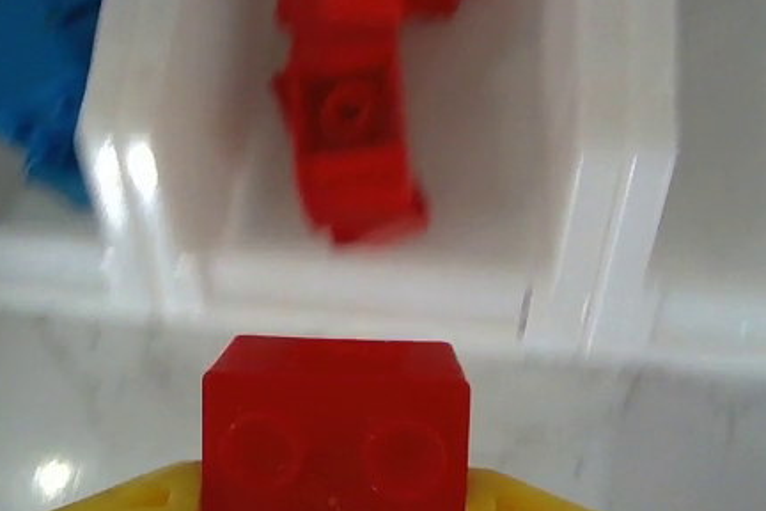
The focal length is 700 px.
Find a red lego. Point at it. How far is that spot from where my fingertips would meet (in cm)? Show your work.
Where the fingertips would meet: at (332, 507), depth ≈ 9.3 cm
Red lego: at (334, 440), depth ≈ 7.9 cm
Ahead = object depth − fingertip depth = 7.9 − 9.3 = -1.4 cm
Right of the fingertips ≈ 0.0 cm
Down from the fingertips ≈ -1.3 cm
Distance = √(ahead² + right² + down²) = √((-1.4)² + 0.0² + (-1.3)²) = 1.9 cm
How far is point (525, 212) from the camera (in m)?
0.229
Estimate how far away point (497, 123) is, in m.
0.238
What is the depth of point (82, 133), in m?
0.178
